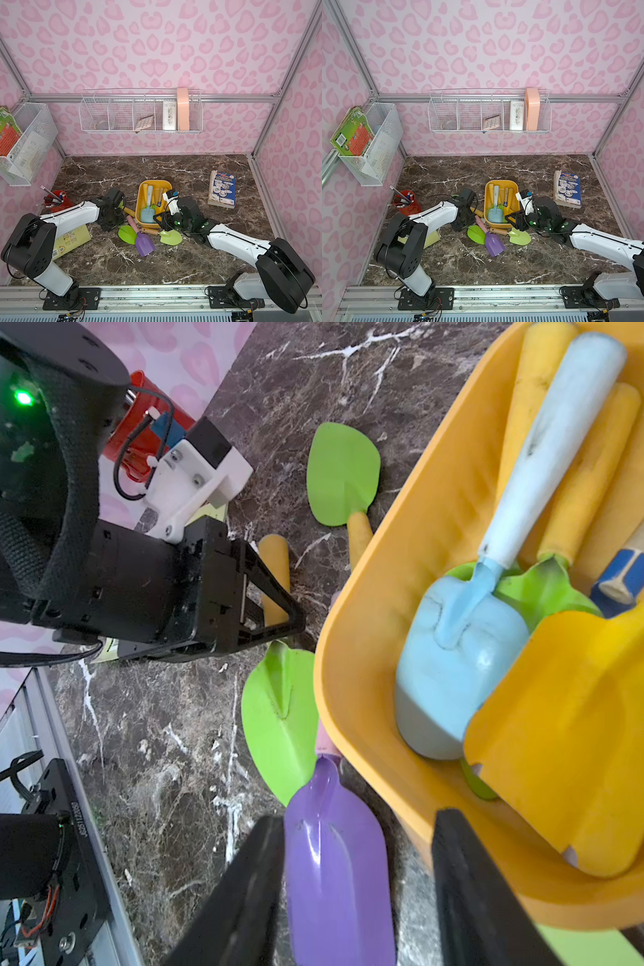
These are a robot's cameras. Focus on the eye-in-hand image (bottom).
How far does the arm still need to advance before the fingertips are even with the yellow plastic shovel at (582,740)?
0.056 m

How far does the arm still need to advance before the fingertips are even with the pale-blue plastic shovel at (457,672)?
0.101 m

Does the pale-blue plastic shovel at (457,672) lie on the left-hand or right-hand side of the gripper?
Right

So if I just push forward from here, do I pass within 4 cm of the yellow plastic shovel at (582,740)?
No

